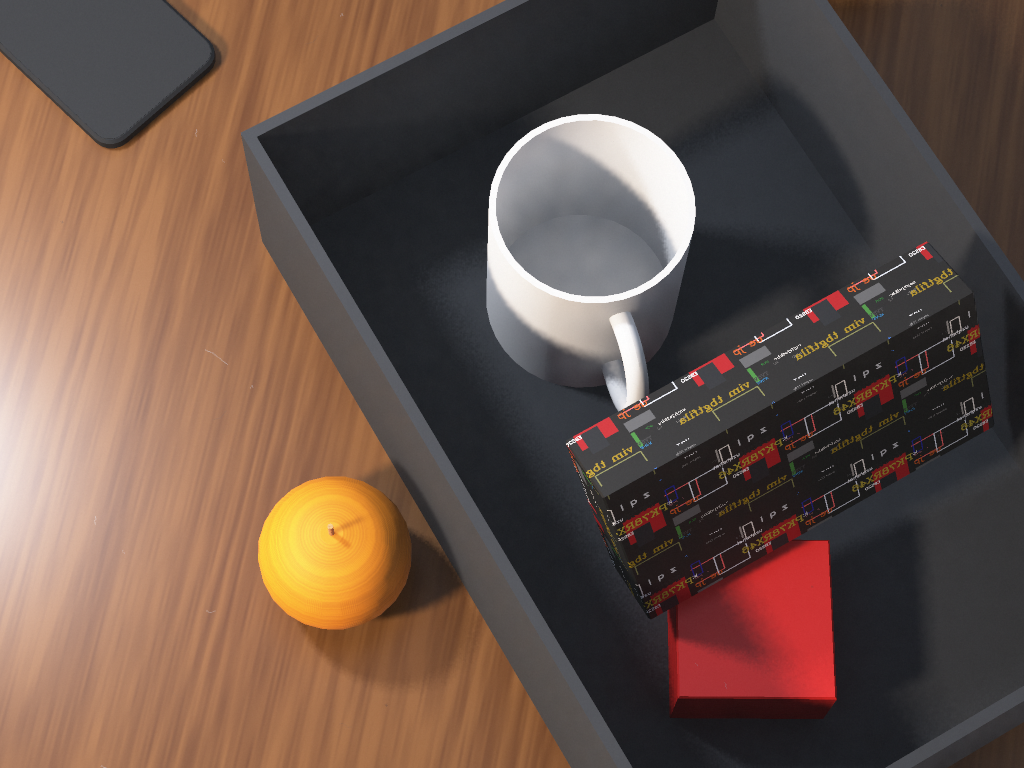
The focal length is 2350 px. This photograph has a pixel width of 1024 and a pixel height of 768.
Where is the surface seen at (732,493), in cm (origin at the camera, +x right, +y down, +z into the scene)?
(9.3, 4.6, 99.0)

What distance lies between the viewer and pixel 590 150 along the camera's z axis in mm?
1074

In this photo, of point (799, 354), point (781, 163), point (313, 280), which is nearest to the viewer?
point (799, 354)

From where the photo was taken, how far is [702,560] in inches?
39.83

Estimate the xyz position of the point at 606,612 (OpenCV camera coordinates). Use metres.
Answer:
(0.043, 0.105, 1.079)

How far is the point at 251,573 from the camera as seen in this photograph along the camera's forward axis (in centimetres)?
108.5

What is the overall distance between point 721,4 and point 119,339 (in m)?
0.34

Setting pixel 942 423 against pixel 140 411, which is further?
pixel 140 411

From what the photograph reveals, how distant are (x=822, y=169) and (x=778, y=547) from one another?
0.710ft

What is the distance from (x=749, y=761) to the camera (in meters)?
1.06

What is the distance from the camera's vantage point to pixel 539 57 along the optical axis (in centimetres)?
111.3

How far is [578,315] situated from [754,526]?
4.71 inches

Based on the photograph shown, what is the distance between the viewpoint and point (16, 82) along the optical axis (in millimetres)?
1168

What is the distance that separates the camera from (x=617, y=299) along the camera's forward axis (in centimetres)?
101.6

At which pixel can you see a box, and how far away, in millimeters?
(787, 429), 978 millimeters

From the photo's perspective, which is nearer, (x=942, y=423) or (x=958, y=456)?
(x=942, y=423)

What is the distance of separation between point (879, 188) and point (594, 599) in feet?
0.76

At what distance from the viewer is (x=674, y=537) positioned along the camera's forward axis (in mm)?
992
